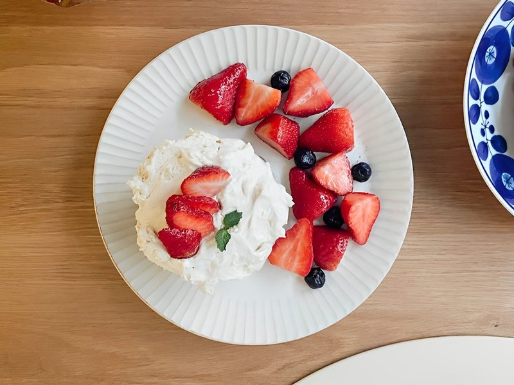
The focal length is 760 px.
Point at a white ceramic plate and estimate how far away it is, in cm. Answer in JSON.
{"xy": [271, 285], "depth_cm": 56.3}
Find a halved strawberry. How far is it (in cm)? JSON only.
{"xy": [220, 92], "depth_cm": 54.5}
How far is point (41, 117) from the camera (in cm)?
58.4
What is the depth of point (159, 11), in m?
0.581
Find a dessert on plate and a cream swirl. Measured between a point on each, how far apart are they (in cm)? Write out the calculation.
Dessert on plate: pixel (242, 192), depth ≈ 51.4 cm
Cream swirl: pixel (235, 196), depth ≈ 51.1 cm
Difference across the image ≈ 0.6 cm
Depth difference = 51.4 − 51.1 = 0.3 cm
Distance = √(difference across the image² + depth difference²) = √(0.6² + 0.3²) = 0.7 cm
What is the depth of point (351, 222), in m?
0.548
